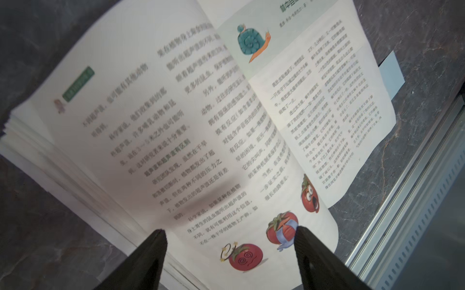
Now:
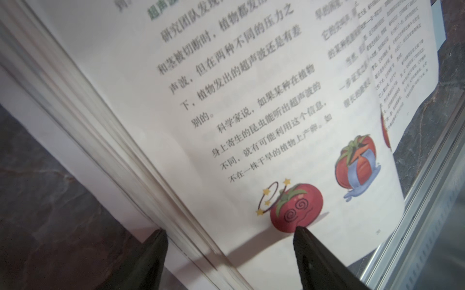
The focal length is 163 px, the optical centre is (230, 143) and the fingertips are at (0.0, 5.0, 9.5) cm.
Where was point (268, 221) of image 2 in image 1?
[229, 264]
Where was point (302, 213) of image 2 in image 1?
[250, 260]
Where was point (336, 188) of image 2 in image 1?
[270, 244]
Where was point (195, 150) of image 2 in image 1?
[178, 230]
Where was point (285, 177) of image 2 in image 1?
[234, 241]
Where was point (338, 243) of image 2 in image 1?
[280, 275]
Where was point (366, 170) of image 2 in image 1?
[290, 232]
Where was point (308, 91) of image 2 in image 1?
[238, 197]
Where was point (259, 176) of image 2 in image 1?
[217, 241]
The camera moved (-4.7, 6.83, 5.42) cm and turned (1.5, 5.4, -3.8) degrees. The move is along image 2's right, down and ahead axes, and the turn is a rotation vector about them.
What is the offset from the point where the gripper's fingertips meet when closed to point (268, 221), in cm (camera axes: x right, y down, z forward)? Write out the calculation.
Match in image 1: (229, 264)
Lens distortion: small
With the camera's turn undone = (229, 264) rotated by (-1.5, -5.4, 3.8) degrees = (205, 271)
Parallax in x = 205 - 268 = -63 px
Pixels from centre = 205 - 230 = -25 px
Depth = (focal length × move right - pixels from centre × move ahead) / parallax = (163 × (-4.7) - (-25) × 5.42) / (-63) = (-766.1 - (-135.5)) / (-63) = -630.6 / (-63) = 10.0 cm
Right of the camera ≈ 2.3 cm
Down from the camera ≈ 4.5 cm
Offset = (right, down, depth) - fingertips = (2.3, 4.5, 10.0) - (0.0, 5.0, 9.5) = (2.3, -0.5, 0.5) cm
Would the fingertips close on that exact spot? maybe
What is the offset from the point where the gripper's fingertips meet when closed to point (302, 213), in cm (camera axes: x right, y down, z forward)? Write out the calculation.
Match in image 1: (250, 260)
Lens distortion: small
With the camera's turn undone = (250, 260) rotated by (-1.5, -5.4, 3.8) degrees = (227, 267)
Parallax in x = 227 - 302 = -75 px
Pixels from centre = 227 - 230 = -3 px
Depth = (focal length × move right - pixels from centre × move ahead) / parallax = (163 × (-4.7) - (-3) × 5.42) / (-75) = (-766.1 - (-16.26)) / (-75) = -749.84 / (-75) = 10.0 cm
Right of the camera ≈ 4.4 cm
Down from the camera ≈ 4.1 cm
Offset = (right, down, depth) - fingertips = (4.4, 4.1, 10.0) - (0.0, 5.0, 9.5) = (4.4, -0.9, 0.5) cm
Would the fingertips close on that exact spot? maybe
